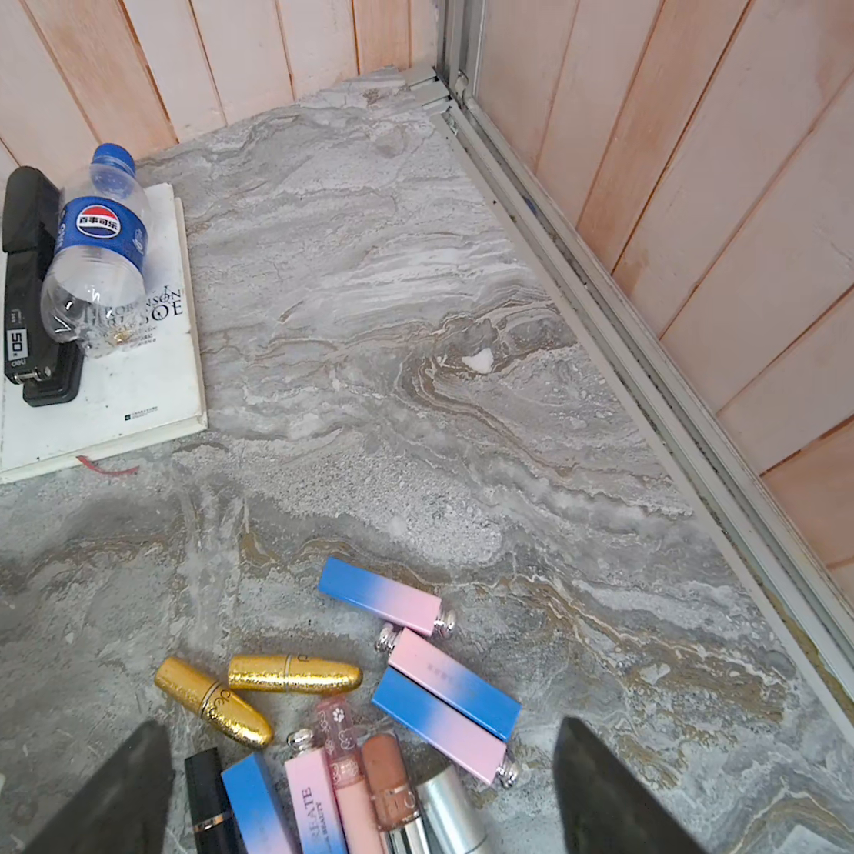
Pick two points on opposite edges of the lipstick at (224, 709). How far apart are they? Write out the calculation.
Real span ≈ 7.4 cm
Opposite edges: (160, 665), (269, 741)
Apparent span = √((269 - 160)² + (741 - 665)²) = 133 px
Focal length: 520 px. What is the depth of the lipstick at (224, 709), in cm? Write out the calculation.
Depth = focal length · real span / apparent span = 520 · 7.4 / 133 = 28.9 cm
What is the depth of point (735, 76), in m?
0.29
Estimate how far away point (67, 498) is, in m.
0.36
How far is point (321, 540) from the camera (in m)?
0.33
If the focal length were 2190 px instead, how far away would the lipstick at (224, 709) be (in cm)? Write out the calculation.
Depth = focal length · real span / apparent span = 2190 · 7.4 / 133 = 121.8 cm
